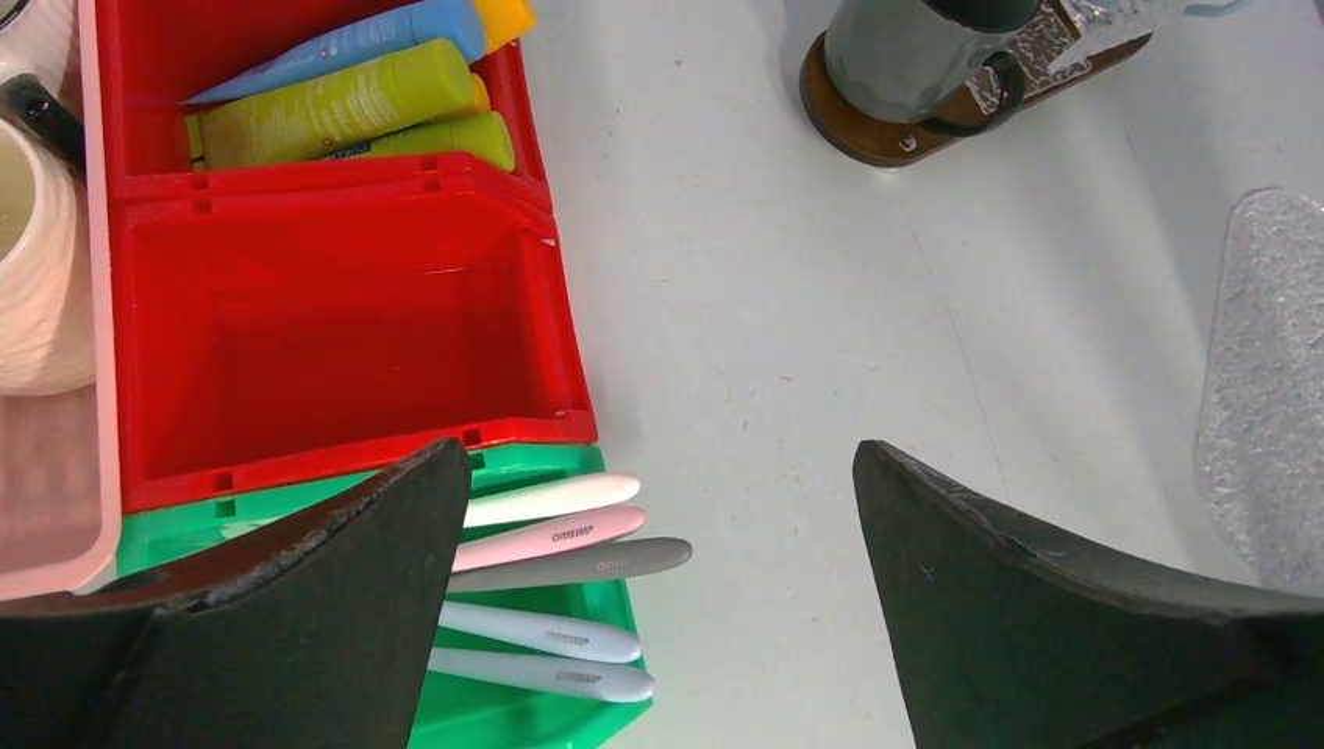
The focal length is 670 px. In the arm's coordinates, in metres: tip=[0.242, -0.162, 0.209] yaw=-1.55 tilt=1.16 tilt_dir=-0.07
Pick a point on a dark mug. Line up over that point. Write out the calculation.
Dark mug: pixel (907, 47)
Where the gripper would land: (592, 515)
Offset right in the picture ~ 0.149 m
Offset up in the picture ~ 0.231 m
Picture right, in the arm's axes = (cos(yaw), sin(yaw)) = (cos(-1.55), sin(-1.55)) = (0.021, -1.000)
Picture up, in the arm's axes = (-sin(yaw), cos(yaw)) = (1.000, 0.021)
Move = offset right * picture right + offset up * picture up = 0.149 * (0.021, -1.000) + 0.231 * (1.000, 0.021) = (0.234, -0.144) m
Target = tip + move = (0.242, -0.162) + (0.234, -0.144) = (0.476, -0.306) m
Length of the move = sqrt(0.234**2 + (-0.144)**2) = 0.275 m
Already lined up (within 0.02 m)? 0.275 >= 0.02, so no
